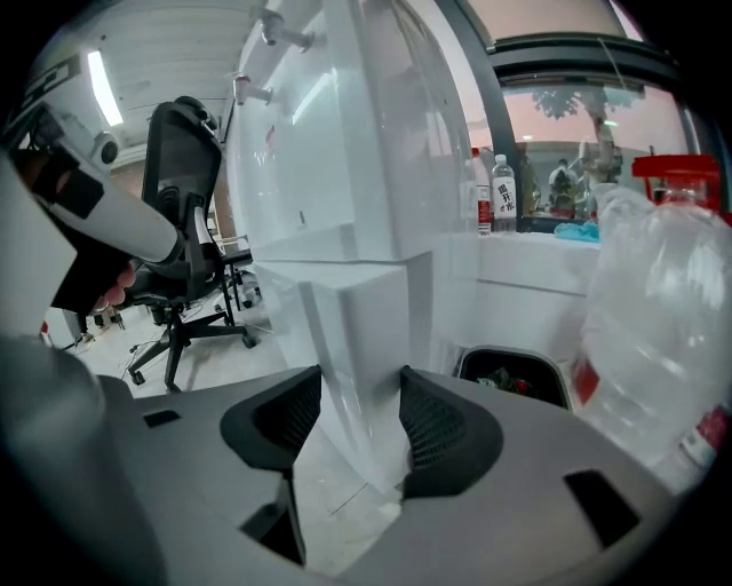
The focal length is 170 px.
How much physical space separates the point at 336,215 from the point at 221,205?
11.378ft

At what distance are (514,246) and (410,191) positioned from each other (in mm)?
338

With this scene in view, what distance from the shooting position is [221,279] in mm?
668

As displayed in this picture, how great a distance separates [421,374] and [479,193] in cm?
43.5

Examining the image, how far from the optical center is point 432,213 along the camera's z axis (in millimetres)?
106

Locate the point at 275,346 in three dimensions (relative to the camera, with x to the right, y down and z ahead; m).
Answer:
(-0.391, 0.255, 0.686)

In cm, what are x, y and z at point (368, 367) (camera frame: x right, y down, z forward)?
(0.2, 3.8, 7.8)

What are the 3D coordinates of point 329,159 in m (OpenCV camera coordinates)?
(-0.030, -0.113, 0.130)

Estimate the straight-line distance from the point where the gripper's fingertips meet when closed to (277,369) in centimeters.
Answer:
59.5

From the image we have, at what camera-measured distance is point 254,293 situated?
1368 mm

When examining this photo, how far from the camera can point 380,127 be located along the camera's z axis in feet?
0.203

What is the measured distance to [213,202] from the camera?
7.000 ft

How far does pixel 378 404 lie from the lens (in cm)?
8.8

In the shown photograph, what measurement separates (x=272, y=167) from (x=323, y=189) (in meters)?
0.119

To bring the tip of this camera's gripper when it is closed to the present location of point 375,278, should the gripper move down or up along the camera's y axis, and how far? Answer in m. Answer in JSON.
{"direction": "up", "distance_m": 0.057}

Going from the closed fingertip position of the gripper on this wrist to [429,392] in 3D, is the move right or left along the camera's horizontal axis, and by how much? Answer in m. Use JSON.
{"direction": "right", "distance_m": 0.034}

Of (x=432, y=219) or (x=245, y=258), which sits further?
(x=245, y=258)

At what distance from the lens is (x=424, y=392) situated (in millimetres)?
66

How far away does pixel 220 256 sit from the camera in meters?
0.623

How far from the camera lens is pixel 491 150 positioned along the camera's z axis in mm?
350

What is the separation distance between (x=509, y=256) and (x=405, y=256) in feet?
1.109

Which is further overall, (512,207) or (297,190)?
(512,207)

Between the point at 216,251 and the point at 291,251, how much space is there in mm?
744

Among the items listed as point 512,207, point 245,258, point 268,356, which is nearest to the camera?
point 512,207

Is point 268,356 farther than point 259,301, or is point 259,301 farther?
point 259,301

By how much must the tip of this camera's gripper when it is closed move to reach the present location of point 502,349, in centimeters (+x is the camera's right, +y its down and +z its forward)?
(26.2, 6.1, 15.1)

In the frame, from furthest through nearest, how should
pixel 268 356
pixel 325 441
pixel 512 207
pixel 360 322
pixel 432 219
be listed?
pixel 268 356 > pixel 512 207 > pixel 325 441 > pixel 432 219 > pixel 360 322
